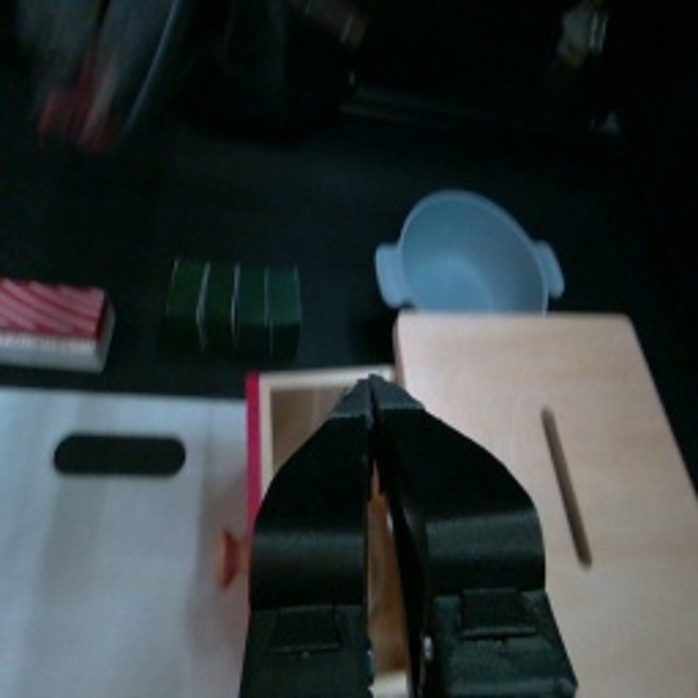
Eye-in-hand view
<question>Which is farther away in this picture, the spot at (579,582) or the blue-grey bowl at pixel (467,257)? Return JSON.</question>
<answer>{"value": "blue-grey bowl at pixel (467,257)"}</answer>
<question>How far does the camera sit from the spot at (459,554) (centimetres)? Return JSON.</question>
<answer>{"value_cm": 7.1}</answer>
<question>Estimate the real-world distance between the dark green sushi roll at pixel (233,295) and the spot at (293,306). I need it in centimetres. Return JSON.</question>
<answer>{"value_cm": 4.3}</answer>
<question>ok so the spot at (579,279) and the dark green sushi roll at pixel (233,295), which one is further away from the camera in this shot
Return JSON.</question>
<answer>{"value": "spot at (579,279)"}</answer>
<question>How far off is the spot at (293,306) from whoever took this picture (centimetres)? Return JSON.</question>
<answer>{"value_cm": 30.8}</answer>
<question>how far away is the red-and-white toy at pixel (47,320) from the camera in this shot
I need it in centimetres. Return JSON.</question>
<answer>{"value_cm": 27.7}</answer>
